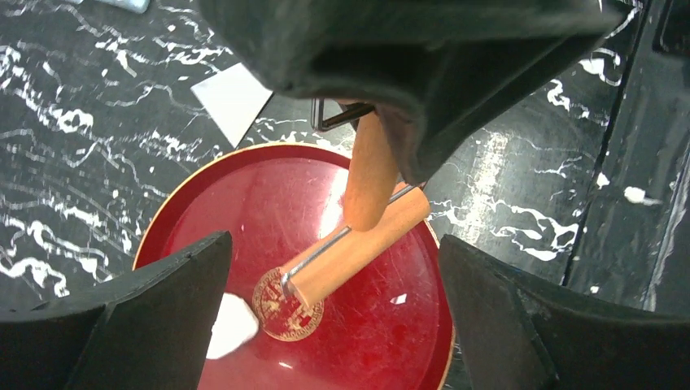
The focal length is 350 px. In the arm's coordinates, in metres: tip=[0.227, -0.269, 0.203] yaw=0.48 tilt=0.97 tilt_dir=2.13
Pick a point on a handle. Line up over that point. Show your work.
Handle: pixel (372, 178)
Spot straight below the gripper: (344, 237)
Error right in the image ~ 0.017 m
Error up in the image ~ 0.027 m
Image right, in the arm's axes = (cos(yaw), sin(yaw)) = (cos(0.48), sin(0.48)) = (0.887, 0.462)
Image up, in the arm's axes = (-sin(yaw), cos(yaw)) = (-0.462, 0.887)
Move = error right * image right + error up * image up = 0.017 * (0.887, 0.462) + 0.027 * (-0.462, 0.887) = (0.003, 0.032) m
New position = tip + move = (0.227, -0.269) + (0.003, 0.032) = (0.230, -0.237) m
Length of the move = sqrt(0.003**2 + 0.032**2) = 0.032 m
Lined up before moving (within 0.02 m)? 0.032 >= 0.02, so no
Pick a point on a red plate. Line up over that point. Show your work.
Red plate: pixel (369, 341)
Spot straight below the gripper: (344, 237)
Error right in the image ~ 0.010 m
Error up in the image ~ -0.099 m
Image right, in the arm's axes = (cos(yaw), sin(yaw)) = (cos(0.48), sin(0.48)) = (0.887, 0.462)
Image up, in the arm's axes = (-sin(yaw), cos(yaw)) = (-0.462, 0.887)
Move = error right * image right + error up * image up = 0.010 * (0.887, 0.462) + (-0.099) * (-0.462, 0.887) = (0.055, -0.083) m
New position = tip + move = (0.227, -0.269) + (0.055, -0.083) = (0.282, -0.352) m
Length of the move = sqrt(0.055**2 + (-0.083)**2) = 0.100 m
Lined up before moving (within 0.02 m)? 0.100 >= 0.02, so no
